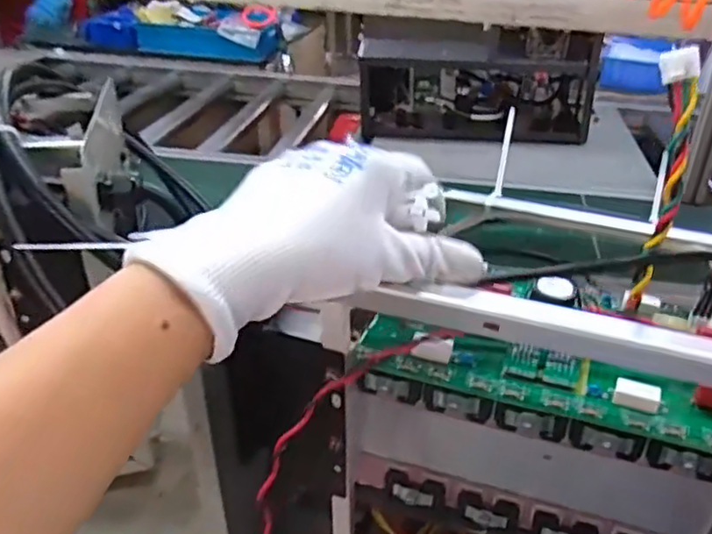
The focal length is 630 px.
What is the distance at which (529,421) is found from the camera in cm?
32.0

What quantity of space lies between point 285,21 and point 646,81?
1.320 meters

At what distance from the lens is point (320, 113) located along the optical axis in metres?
1.692

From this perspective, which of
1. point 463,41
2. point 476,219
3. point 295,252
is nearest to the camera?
point 295,252

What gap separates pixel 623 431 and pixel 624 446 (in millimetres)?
14

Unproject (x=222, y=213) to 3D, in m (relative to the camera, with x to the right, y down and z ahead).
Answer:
(-0.054, -0.022, 0.272)

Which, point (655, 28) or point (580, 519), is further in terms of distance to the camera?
point (655, 28)

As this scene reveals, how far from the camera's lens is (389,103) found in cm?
146.5

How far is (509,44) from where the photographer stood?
1.396 meters

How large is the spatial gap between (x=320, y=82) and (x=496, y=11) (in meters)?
1.229

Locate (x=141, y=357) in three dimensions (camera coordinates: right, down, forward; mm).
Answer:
(-73, 31, 230)

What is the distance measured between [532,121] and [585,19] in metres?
0.773

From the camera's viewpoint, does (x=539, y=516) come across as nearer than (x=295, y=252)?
No

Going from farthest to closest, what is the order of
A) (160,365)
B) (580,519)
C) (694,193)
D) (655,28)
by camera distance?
(694,193)
(655,28)
(580,519)
(160,365)

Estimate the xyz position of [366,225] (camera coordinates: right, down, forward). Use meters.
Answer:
(0.006, -0.019, 0.284)

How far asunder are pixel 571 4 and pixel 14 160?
0.611 m

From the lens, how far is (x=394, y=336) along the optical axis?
35.7cm

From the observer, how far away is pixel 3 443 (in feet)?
0.684

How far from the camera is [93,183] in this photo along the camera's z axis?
1.545 feet

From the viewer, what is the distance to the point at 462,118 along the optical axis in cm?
152.8

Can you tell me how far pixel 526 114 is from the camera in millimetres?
1485

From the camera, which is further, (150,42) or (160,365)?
(150,42)

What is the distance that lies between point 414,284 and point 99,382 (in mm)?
149
